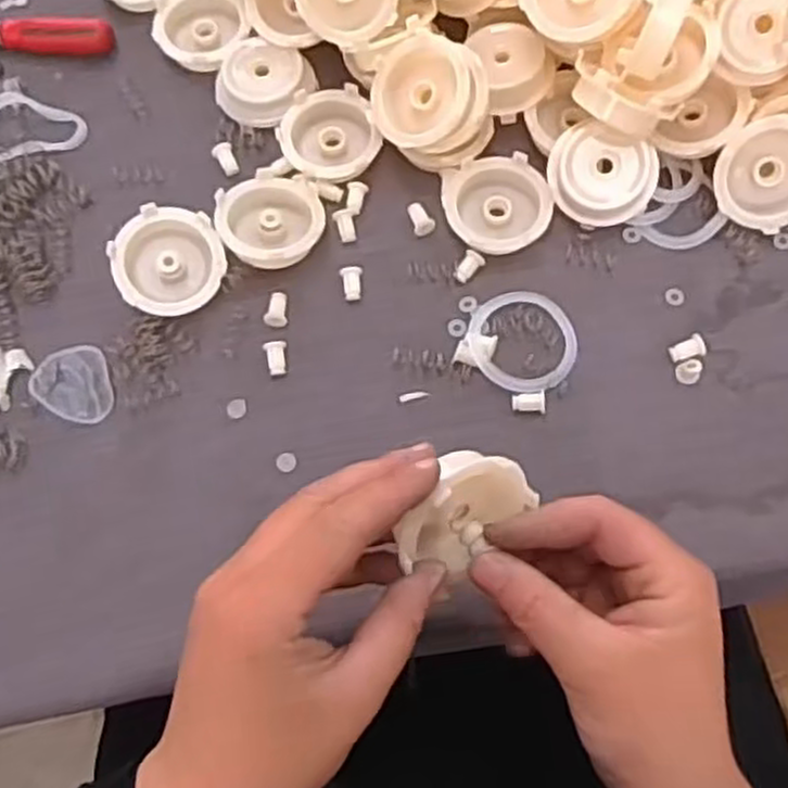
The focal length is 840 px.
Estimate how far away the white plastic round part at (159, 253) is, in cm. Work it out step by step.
Opposite edges: (106, 254), (226, 254)
Physical size ≈ 6.0 cm
Apparent size = 226 − 106 = 120 px
Depth = focal length × physical size ÷ apparent size = 840 × 6.0 ÷ 120 = 42.0 cm
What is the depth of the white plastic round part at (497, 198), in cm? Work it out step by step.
Opposite edges: (441, 203), (553, 203)
Physical size ≈ 5.8 cm
Apparent size = 553 − 441 = 112 px
Depth = focal length × physical size ÷ apparent size = 840 × 5.8 ÷ 112 = 43.5 cm
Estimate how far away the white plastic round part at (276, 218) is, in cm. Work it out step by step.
Opposite edges: (214, 224), (326, 224)
Physical size ≈ 5.7 cm
Apparent size = 326 − 214 = 112 px
Depth = focal length × physical size ÷ apparent size = 840 × 5.7 ÷ 112 = 42.8 cm
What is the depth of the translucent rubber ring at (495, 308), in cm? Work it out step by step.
Opposite edges: (464, 337), (577, 337)
Physical size ≈ 5.5 cm
Apparent size = 577 − 464 = 113 px
Depth = focal length × physical size ÷ apparent size = 840 × 5.5 ÷ 113 = 40.9 cm
